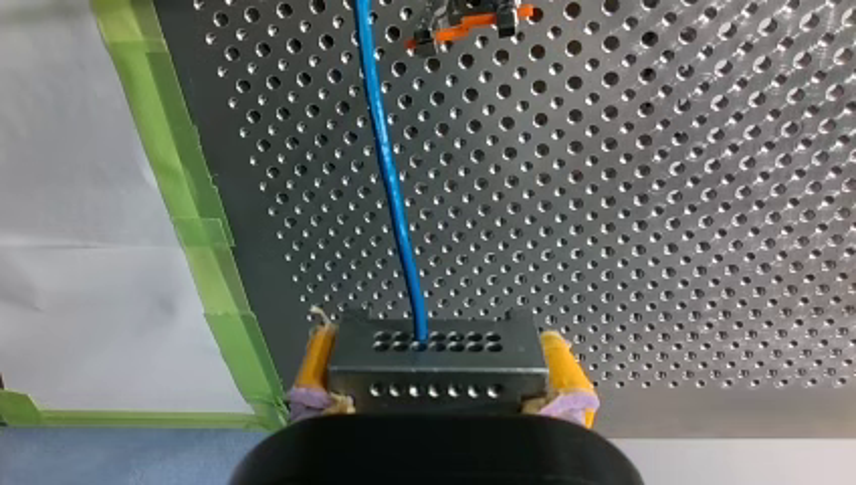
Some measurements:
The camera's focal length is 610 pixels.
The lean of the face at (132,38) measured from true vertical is 89°.
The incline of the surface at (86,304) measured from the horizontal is 9°.
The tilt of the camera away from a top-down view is 35°.
